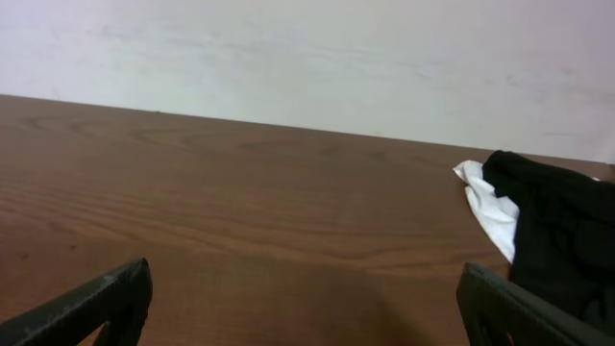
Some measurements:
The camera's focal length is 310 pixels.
To line the gripper up with the black garment at (562, 269), it needs to move 26.9cm to the right.
The gripper's remaining advance to be level with the black garment at (562, 269) is 18.2cm.
